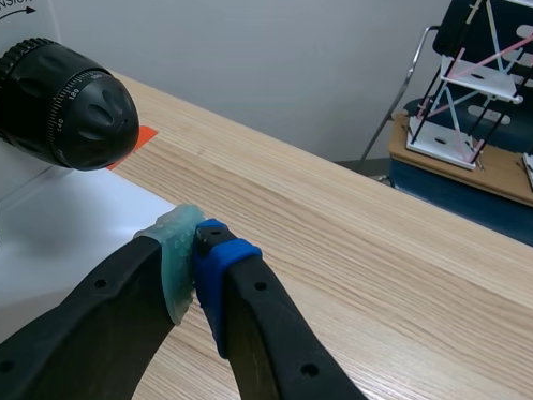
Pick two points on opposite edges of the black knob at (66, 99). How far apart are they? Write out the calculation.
True span ≈ 5.2 cm
Opposite edges: (38, 157), (88, 58)
Span in pixels = sqrt((88 - 38)^2 + (157 - 58)^2) = 111 px
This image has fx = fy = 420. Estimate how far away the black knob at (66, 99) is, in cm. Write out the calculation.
Depth = focal length * true span / span in pixels = 420 * 5.2 / 111 = 19.7 cm
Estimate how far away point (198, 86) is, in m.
1.221
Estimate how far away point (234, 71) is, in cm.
121.6
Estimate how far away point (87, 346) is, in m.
0.080
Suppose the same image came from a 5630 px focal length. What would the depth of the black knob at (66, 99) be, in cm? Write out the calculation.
Depth = focal length * true span / span in pixels = 5630 * 5.2 / 111 = 263.7 cm
